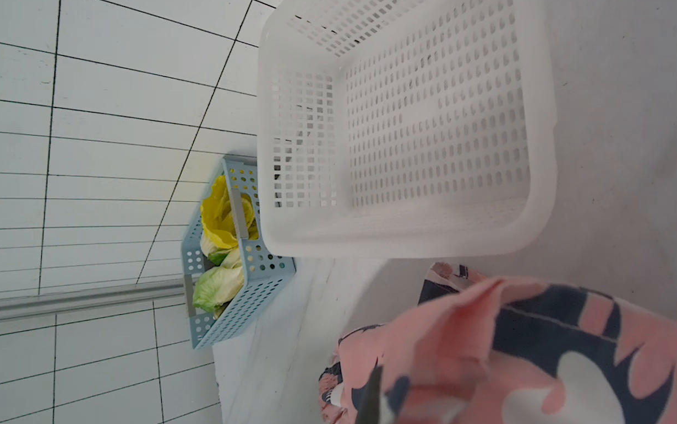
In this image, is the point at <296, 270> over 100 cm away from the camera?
No.
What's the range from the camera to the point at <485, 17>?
32.5 cm.
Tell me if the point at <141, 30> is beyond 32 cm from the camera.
Yes.
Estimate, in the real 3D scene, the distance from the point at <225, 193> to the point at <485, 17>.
46.7 cm.
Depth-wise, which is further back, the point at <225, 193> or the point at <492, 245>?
The point at <225, 193>.
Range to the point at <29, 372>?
81.2 cm.
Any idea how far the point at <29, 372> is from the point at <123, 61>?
63.5 cm.
